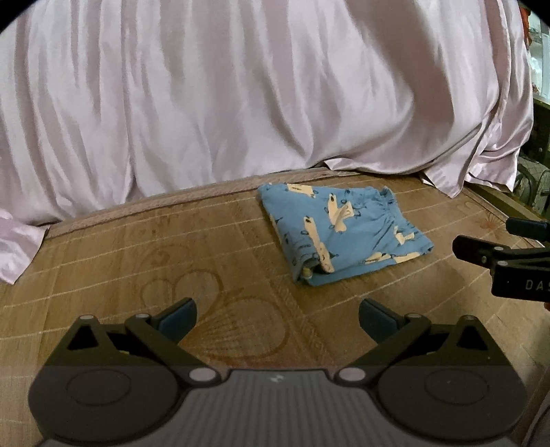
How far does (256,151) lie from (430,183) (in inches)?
17.54

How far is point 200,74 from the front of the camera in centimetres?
40.4

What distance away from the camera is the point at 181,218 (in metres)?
0.421

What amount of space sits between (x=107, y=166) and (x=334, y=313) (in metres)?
0.494

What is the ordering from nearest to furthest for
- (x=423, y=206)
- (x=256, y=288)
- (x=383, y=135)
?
(x=256, y=288) < (x=423, y=206) < (x=383, y=135)

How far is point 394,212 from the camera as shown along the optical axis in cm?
43.0

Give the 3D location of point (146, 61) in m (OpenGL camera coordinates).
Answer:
(-0.248, 0.324, -0.356)

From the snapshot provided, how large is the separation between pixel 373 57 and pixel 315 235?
471mm

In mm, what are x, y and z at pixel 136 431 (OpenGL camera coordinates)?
(-29, -39, -34)

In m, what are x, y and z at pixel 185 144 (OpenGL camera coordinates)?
(-0.186, 0.178, -0.474)

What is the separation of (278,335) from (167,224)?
0.888 ft

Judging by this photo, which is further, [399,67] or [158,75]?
[399,67]

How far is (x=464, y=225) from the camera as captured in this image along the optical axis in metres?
0.424

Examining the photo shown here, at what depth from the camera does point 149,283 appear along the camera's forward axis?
0.961 feet

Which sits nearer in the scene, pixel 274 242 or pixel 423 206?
pixel 274 242

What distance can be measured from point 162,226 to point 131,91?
0.277m

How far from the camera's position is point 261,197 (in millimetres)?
457

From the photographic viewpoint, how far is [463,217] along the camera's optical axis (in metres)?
0.450

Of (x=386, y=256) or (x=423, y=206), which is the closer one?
(x=386, y=256)

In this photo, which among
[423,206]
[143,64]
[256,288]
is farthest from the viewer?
[423,206]

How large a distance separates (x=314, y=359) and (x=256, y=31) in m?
0.545

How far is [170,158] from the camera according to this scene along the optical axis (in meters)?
0.478

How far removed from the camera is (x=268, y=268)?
322mm
